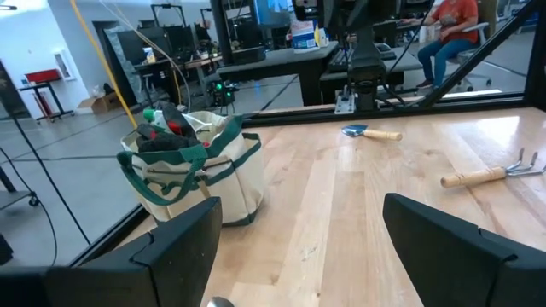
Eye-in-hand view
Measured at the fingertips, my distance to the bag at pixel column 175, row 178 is 9.7 inches.
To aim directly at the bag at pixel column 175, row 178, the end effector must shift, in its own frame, down.
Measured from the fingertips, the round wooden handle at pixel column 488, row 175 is 15.8 inches away.
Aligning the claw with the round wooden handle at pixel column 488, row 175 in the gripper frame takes 11.4 inches to the right and 4.0 inches down.
